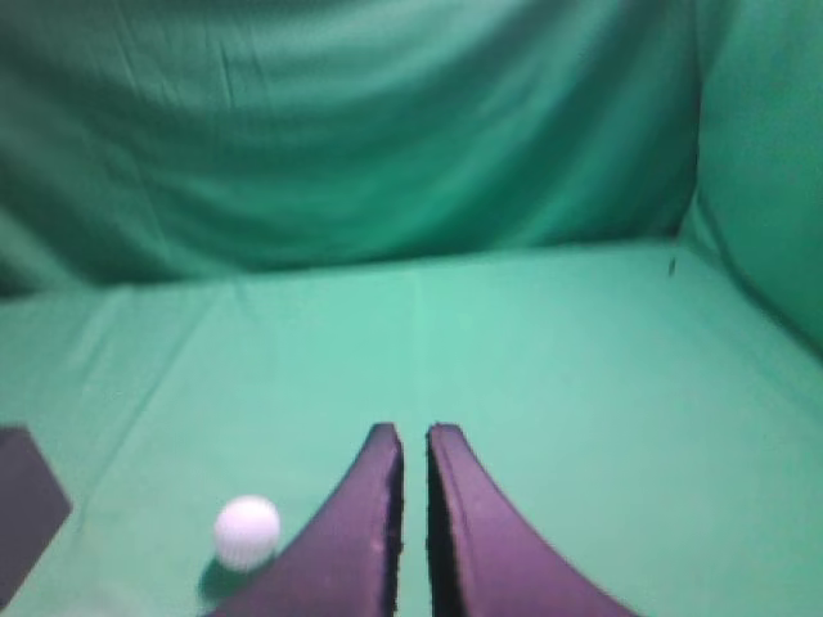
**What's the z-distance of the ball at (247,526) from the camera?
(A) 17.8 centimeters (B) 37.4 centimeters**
(B) 37.4 centimeters

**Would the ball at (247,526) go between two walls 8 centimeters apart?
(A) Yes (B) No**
(A) Yes

